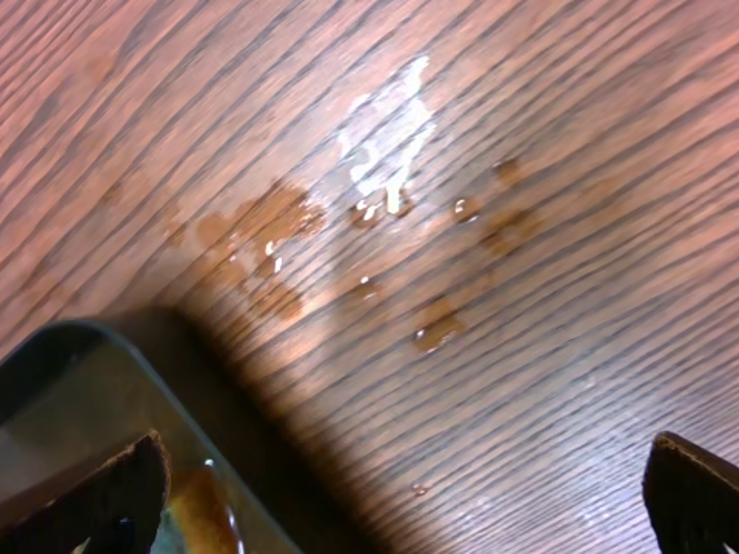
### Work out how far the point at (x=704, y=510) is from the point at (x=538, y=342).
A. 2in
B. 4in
B. 4in

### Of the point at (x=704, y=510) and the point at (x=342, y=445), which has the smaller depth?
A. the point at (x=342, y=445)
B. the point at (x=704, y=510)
B. the point at (x=704, y=510)

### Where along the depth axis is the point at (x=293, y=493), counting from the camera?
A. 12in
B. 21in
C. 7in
C. 7in

